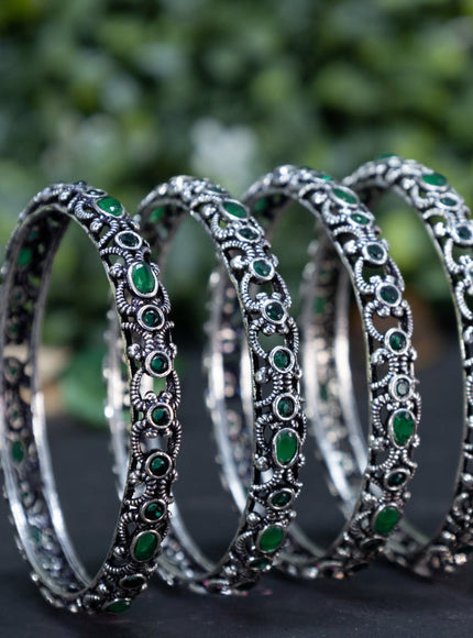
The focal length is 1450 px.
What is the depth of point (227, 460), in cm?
29.5
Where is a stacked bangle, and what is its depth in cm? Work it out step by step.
Location: (264, 377)
Edges: (218, 186), (254, 582)
Size in the image = sqrt((254 - 218)**2 + (582 - 186)**2) = 398 px
True size ~ 6.6 cm
Depth = focal length * true size / size in the image = 1450 * 6.6 / 398 = 24.0 cm
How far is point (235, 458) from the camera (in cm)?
29.8
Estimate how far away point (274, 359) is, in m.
0.236
